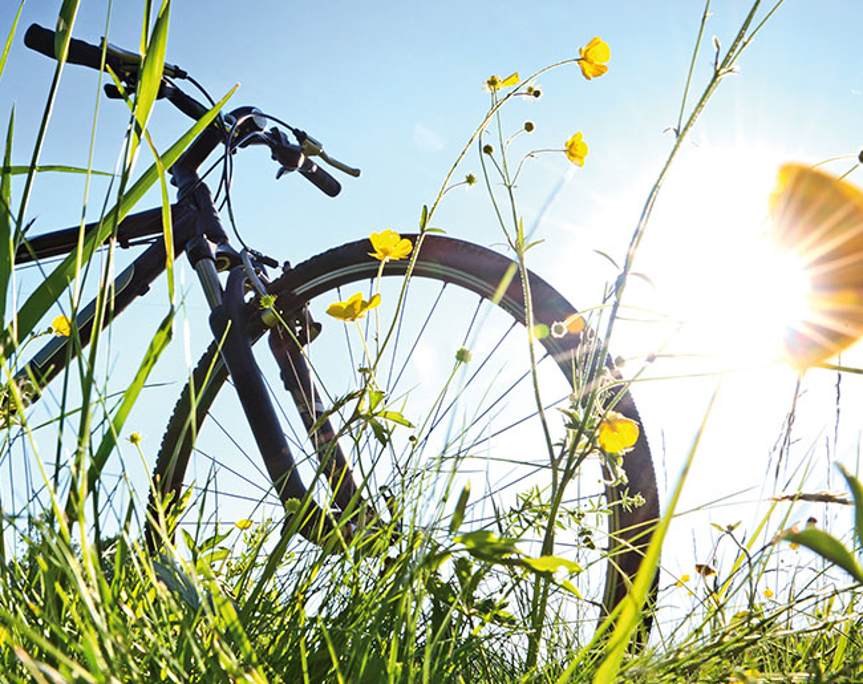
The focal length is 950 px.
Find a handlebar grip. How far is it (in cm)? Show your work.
Pixel: (75, 47)
Opposite edges: (24, 33), (109, 63)
Apparent span = sqrt((109 - 24)**2 + (63 - 33)**2) = 90 px
True span ~ 12.5 cm
Depth = focal length * true span / apparent span = 950 * 12.5 / 90 = 131.9 cm
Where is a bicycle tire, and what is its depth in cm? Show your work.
Pixel: (464, 278)
Opposite edges: (252, 318), (647, 441)
Apparent span = sqrt((647 - 252)**2 + (441 - 318)**2) = 414 px
True span ~ 50.1 cm
Depth = focal length * true span / apparent span = 950 * 50.1 / 414 = 115.0 cm
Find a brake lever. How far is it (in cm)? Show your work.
Pixel: (319, 152)
Opposite edges: (294, 133), (357, 177)
Apparent span = sqrt((357 - 294)**2 + (177 - 133)**2) = 77 px
True span ~ 11.4 cm
Depth = focal length * true span / apparent span = 950 * 11.4 / 77 = 140.6 cm
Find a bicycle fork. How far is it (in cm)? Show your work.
Pixel: (267, 412)
Opposite edges: (195, 239), (347, 537)
Apparent span = sqrt((347 - 195)**2 + (537 - 239)**2) = 335 px
True span ~ 40.6 cm
Depth = focal length * true span / apparent span = 950 * 40.6 / 335 = 115.1 cm
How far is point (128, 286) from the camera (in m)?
1.408
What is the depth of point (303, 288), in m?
1.274
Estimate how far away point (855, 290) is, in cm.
65.5
